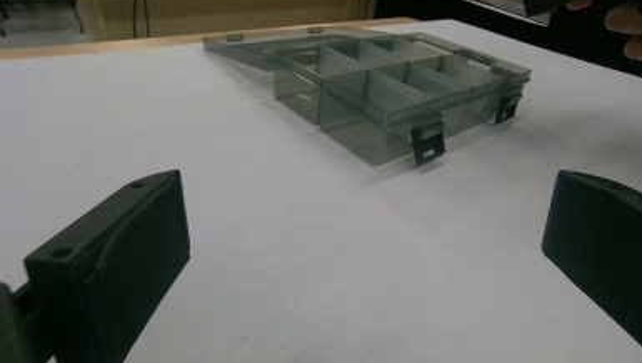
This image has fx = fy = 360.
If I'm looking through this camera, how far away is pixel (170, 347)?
13.4 cm
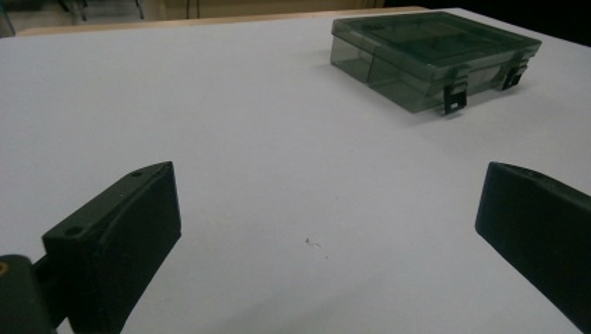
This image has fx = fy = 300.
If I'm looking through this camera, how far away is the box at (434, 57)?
26.2 cm
